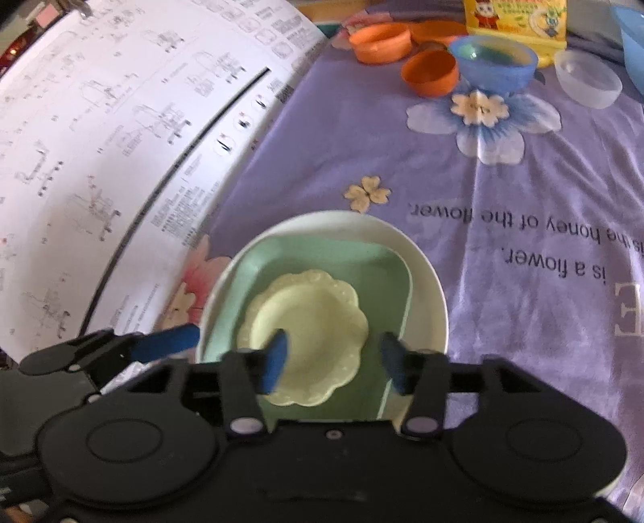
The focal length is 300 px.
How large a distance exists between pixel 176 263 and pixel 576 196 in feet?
1.387

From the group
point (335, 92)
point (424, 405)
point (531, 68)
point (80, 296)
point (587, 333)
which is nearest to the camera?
point (424, 405)

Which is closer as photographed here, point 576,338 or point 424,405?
point 424,405

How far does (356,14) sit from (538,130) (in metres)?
0.432

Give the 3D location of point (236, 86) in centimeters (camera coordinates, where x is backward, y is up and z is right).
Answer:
(-38.0, 27.5, -14.7)

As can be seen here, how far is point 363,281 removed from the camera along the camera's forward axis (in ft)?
0.676

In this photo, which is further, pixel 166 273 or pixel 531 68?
pixel 166 273

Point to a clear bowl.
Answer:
(588,83)

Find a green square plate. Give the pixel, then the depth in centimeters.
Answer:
(322, 254), 22.8 centimeters

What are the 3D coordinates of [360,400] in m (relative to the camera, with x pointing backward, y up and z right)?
(-0.167, -0.080, 0.017)

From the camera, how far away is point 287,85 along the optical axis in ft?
1.424

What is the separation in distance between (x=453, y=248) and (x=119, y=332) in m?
0.369

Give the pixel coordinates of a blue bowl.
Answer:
(493,64)

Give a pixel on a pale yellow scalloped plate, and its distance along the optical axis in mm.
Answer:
(306, 342), 203 mm

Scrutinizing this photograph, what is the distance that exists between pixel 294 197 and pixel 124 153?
0.806 ft

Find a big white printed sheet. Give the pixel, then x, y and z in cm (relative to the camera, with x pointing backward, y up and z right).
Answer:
[121, 141], at (-29.5, 16.4, -27.7)

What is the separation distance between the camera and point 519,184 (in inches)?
8.15

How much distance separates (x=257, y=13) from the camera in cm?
40.3

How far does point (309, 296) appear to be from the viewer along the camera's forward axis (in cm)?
21.5

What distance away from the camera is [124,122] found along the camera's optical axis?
29.6cm

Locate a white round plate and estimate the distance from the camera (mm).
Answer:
(427, 290), 177 mm

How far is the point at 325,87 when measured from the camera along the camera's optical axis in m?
0.363

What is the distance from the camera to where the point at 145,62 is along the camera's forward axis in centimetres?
30.5
